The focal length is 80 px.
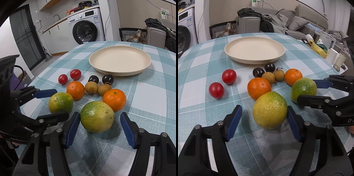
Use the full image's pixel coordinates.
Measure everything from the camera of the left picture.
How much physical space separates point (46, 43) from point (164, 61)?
8.669 feet

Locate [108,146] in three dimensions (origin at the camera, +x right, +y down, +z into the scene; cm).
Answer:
(2.8, 8.8, 10.0)

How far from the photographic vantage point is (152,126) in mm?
94

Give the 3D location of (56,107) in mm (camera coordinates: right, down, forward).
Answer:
(-55, 32, 131)

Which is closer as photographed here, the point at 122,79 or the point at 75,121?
the point at 75,121

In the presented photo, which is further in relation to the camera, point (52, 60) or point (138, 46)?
point (52, 60)

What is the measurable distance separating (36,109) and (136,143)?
24.5 centimetres

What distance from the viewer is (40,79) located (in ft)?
1.082

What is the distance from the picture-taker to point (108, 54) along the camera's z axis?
0.294m

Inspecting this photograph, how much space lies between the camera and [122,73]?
0.168 m

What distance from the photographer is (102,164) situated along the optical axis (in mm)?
80

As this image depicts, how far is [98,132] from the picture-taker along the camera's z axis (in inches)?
3.90

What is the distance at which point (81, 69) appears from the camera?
0.277 m

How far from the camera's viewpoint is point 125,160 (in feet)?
0.247

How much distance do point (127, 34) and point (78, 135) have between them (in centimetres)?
171.7

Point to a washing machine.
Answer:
[88, 27]

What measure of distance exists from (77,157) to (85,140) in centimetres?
3.3

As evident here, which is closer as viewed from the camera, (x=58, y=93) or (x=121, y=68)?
(x=58, y=93)
